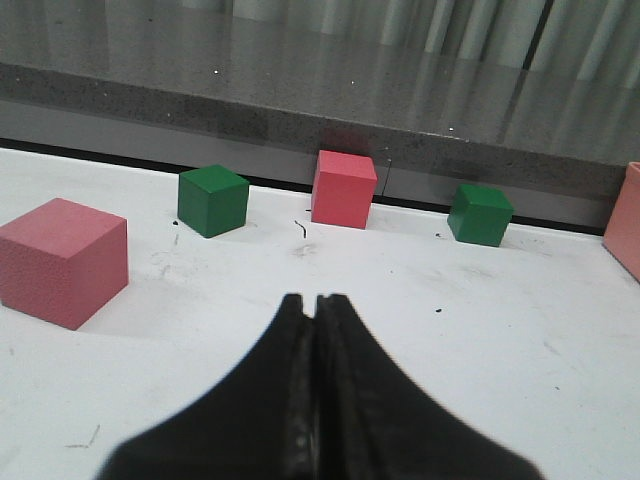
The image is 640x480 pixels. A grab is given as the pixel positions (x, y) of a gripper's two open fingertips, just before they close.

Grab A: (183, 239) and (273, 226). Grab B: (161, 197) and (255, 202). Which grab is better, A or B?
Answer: B

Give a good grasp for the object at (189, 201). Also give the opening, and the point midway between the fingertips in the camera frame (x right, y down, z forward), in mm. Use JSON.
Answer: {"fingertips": [[166, 210], [252, 201]], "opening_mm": 85, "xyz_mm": [-105, -11, 471]}

